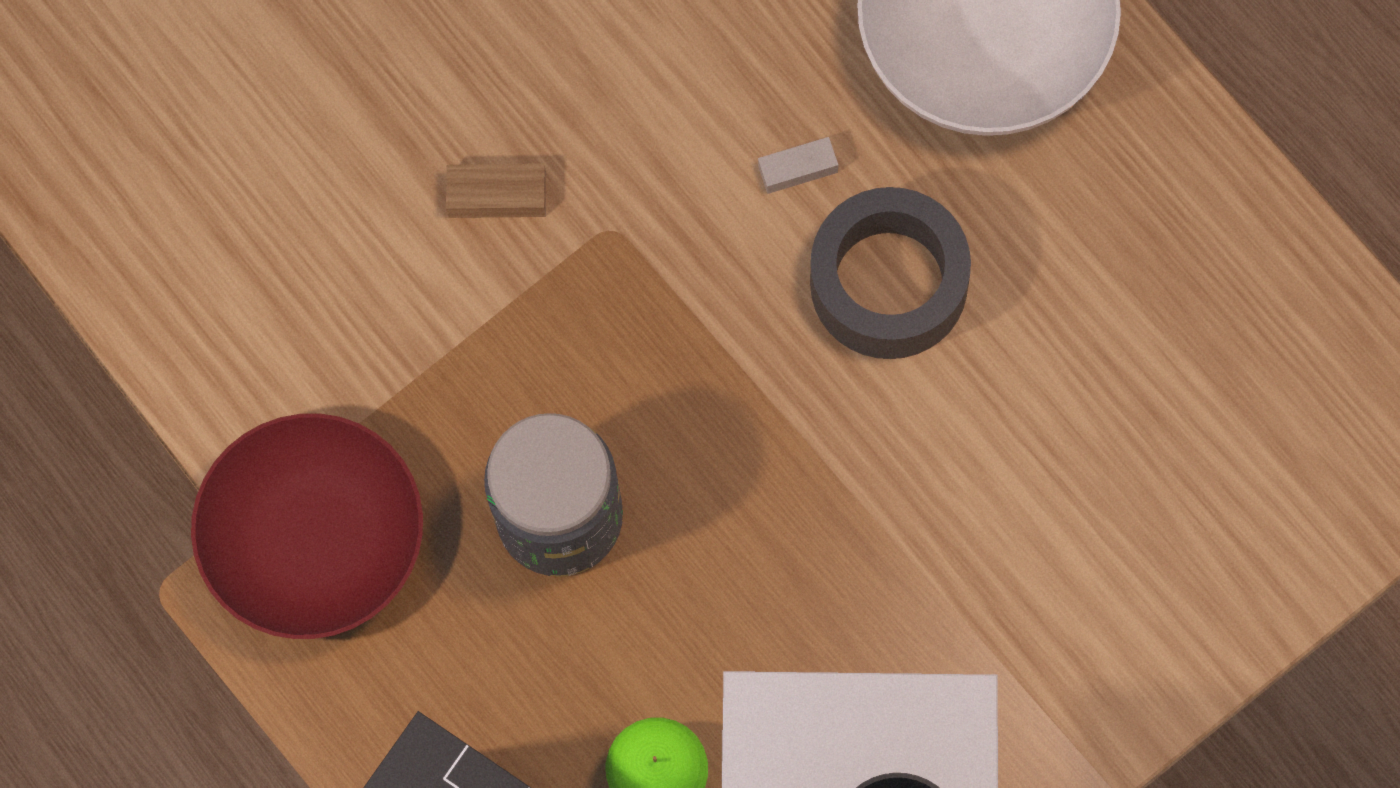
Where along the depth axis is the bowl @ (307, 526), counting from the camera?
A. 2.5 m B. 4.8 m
A
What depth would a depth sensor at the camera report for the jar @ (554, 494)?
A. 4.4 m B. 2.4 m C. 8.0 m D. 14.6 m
B
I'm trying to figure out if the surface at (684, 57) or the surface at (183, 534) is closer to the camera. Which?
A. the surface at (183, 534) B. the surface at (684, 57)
B
